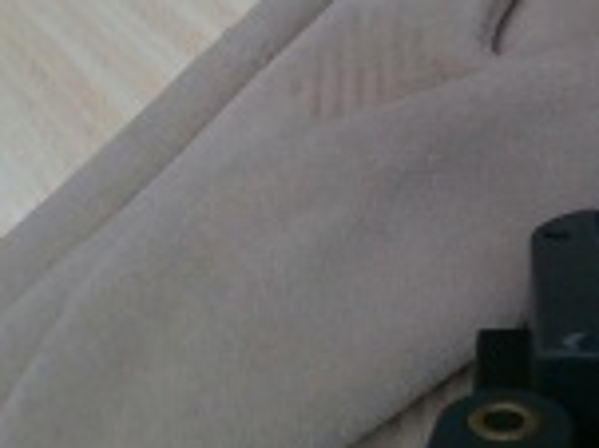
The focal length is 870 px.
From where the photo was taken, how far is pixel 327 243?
97 millimetres

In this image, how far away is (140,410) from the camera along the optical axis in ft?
0.31

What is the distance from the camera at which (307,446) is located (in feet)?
0.30

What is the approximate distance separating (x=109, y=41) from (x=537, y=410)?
10.2cm

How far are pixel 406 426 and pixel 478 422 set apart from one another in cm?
2.6

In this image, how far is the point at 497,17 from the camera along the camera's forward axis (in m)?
0.12

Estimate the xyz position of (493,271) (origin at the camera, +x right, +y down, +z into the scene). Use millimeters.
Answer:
(22, 5, 96)

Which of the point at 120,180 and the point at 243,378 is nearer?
the point at 243,378

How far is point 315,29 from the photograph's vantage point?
120 millimetres

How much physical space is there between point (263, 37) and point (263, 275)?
0.05 metres

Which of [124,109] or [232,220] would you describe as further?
[124,109]

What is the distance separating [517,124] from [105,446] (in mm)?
57

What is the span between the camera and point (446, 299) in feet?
0.31

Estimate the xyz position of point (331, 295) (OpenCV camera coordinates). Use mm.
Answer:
(4, 8, 95)

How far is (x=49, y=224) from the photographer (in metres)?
0.14

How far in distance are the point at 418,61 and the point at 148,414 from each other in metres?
0.05

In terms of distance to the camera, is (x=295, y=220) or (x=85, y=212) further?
(x=85, y=212)

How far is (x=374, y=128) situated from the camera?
0.10 m

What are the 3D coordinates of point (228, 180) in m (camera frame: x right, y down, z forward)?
(-0.007, -0.005, 0.101)

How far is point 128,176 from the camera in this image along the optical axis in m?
0.13

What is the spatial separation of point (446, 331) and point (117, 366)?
1.34 inches
